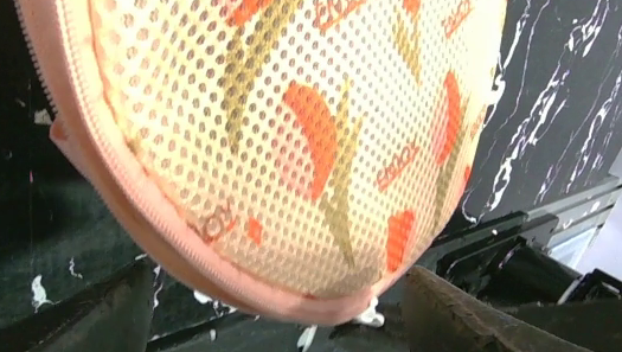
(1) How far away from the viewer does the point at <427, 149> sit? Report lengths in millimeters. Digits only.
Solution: 166
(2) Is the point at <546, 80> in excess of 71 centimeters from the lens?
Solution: No.
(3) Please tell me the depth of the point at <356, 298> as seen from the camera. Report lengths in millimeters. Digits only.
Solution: 155
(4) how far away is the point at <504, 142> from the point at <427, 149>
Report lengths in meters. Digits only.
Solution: 0.209
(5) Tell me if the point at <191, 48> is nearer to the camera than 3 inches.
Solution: No.
